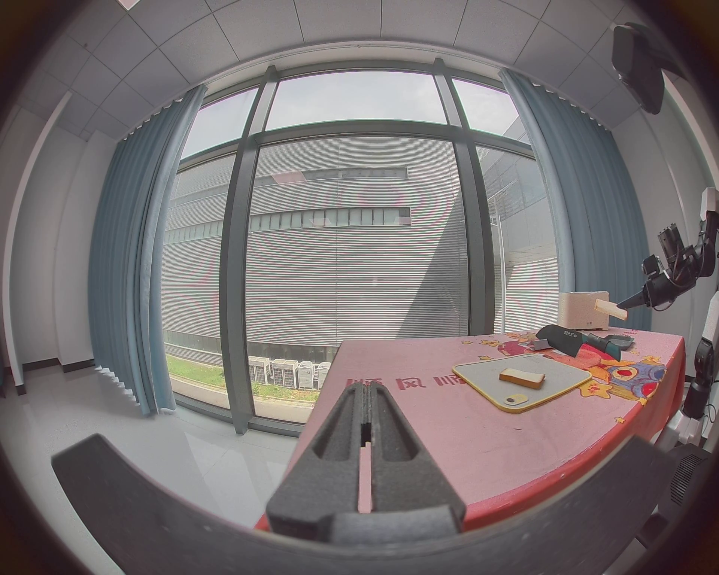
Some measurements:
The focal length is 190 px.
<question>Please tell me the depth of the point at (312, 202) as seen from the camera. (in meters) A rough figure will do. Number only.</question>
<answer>1.12</answer>
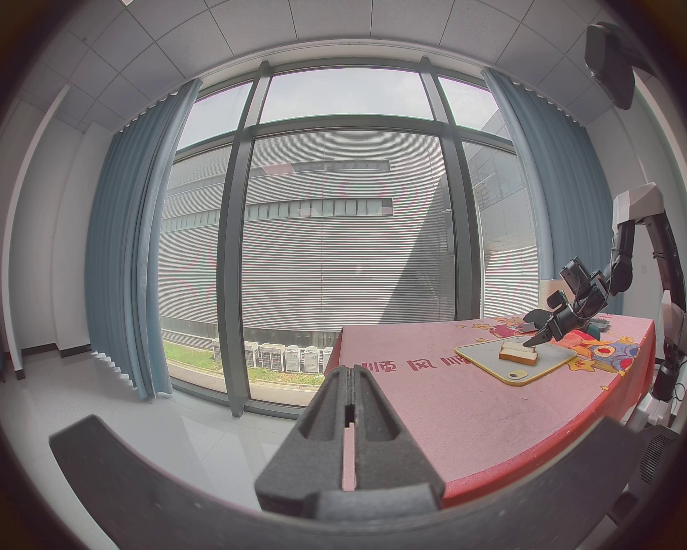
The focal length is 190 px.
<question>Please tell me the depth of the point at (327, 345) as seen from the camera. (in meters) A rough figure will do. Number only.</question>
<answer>1.10</answer>
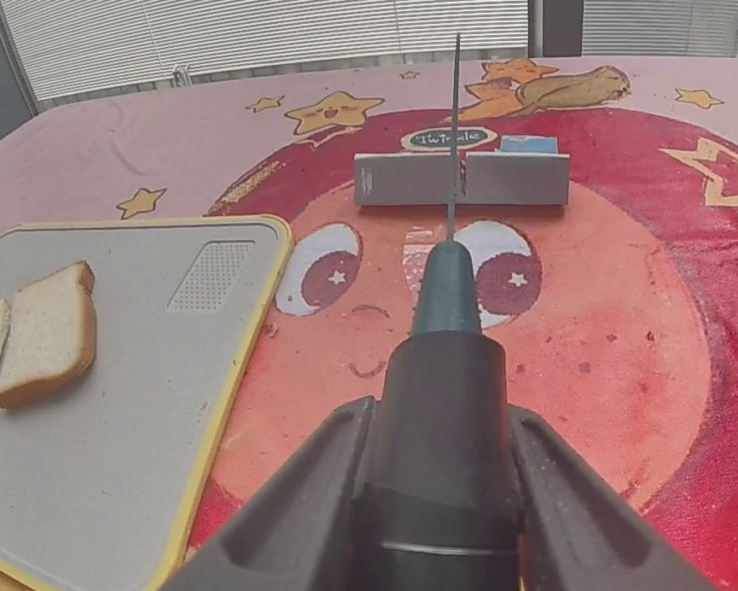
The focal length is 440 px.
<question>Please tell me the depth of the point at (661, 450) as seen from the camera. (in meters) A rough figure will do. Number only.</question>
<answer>0.12</answer>
